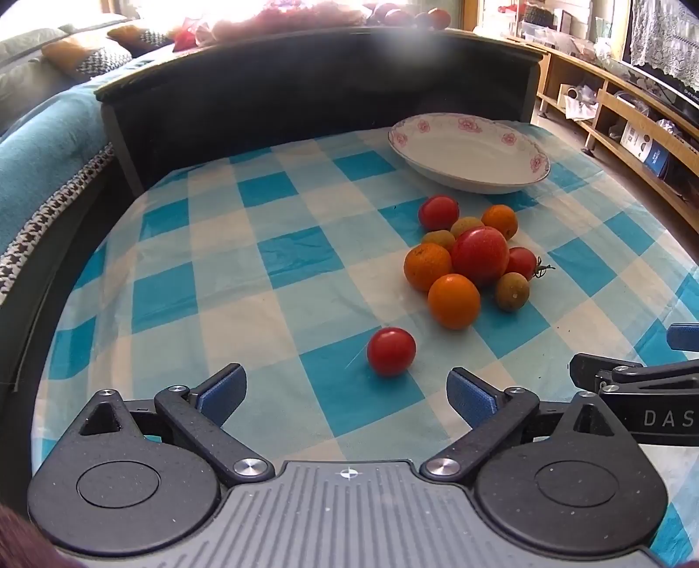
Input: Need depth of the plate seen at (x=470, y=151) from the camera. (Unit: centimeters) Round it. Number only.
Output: 34
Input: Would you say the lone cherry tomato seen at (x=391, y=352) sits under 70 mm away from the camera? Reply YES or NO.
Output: NO
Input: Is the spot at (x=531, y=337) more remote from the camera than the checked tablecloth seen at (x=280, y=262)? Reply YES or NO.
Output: NO
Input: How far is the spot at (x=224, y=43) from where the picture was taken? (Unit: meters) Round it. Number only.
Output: 0.27
